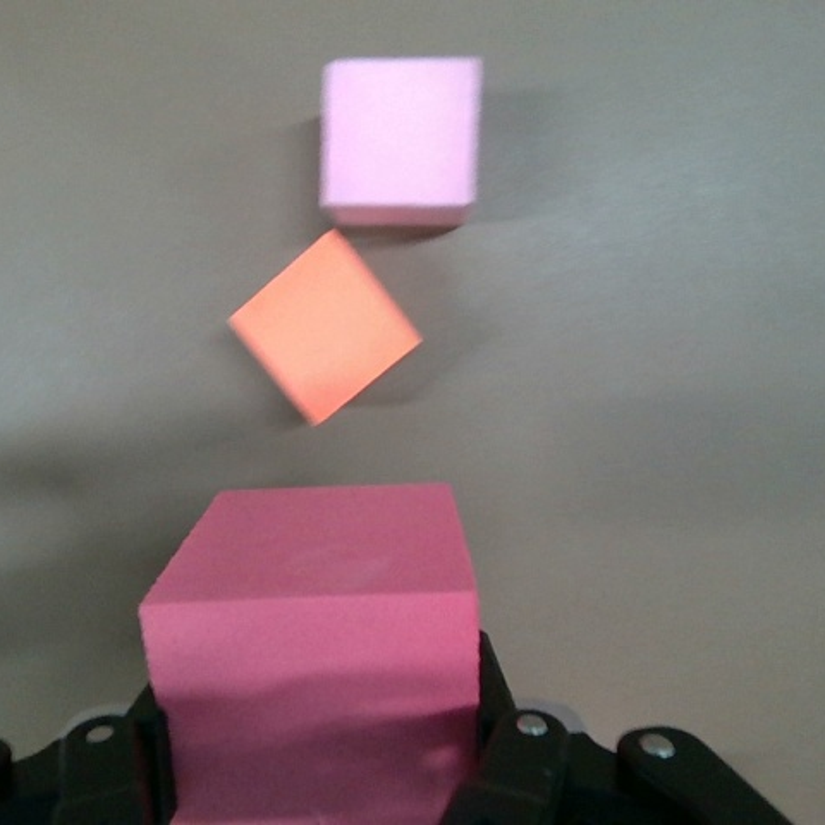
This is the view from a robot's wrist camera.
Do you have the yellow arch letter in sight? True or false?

false

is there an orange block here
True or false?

true

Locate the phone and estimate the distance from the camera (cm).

not found

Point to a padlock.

can't see any padlock

